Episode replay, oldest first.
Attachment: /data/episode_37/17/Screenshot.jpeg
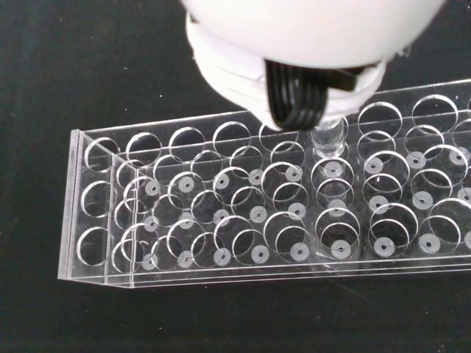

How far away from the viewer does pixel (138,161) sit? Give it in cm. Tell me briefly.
29.2 centimeters from the camera.
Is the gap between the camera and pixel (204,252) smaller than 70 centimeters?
yes
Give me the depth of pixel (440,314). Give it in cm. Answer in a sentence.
The camera is 24.5 centimeters from pixel (440,314).
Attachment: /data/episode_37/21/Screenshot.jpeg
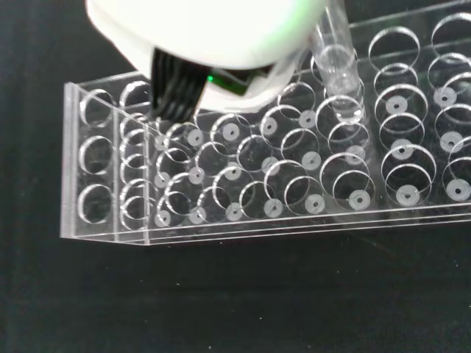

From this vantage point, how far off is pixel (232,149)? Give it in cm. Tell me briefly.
27.0 centimeters.
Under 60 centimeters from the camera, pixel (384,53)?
yes
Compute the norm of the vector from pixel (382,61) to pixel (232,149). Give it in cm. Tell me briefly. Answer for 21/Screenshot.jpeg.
Close to 9.7 centimeters.
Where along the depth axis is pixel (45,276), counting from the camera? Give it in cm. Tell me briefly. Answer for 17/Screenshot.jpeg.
30.4 centimeters.
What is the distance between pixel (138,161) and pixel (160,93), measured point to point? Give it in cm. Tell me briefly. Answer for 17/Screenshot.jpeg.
Around 6.0 centimeters, point to point.
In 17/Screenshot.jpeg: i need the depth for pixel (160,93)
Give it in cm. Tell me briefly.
32.5 centimeters from the camera.
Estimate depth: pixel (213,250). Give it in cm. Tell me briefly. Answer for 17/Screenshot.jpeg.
27.8 centimeters.
